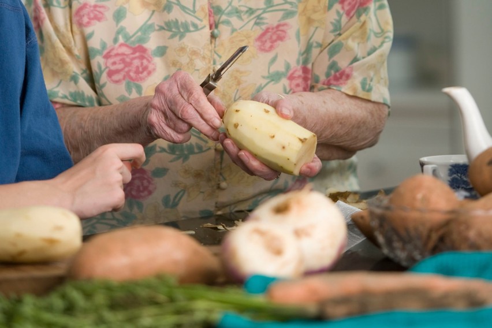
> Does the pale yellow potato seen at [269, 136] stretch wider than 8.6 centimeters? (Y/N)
N
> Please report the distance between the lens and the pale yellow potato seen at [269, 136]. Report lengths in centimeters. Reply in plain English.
The estimated depth of the pale yellow potato seen at [269, 136] from the camera is 130.6 centimeters.
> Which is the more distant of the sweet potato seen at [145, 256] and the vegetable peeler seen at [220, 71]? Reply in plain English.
Between the sweet potato seen at [145, 256] and the vegetable peeler seen at [220, 71], the one lying at greater depth is the vegetable peeler.
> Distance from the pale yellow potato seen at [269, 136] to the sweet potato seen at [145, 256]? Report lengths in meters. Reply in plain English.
The direct distance between the sweet potato seen at [145, 256] and the pale yellow potato seen at [269, 136] works out to 0.488 meters.
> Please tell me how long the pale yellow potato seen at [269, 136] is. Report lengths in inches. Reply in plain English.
The overall length of the pale yellow potato seen at [269, 136] works out to 5.2 inches.
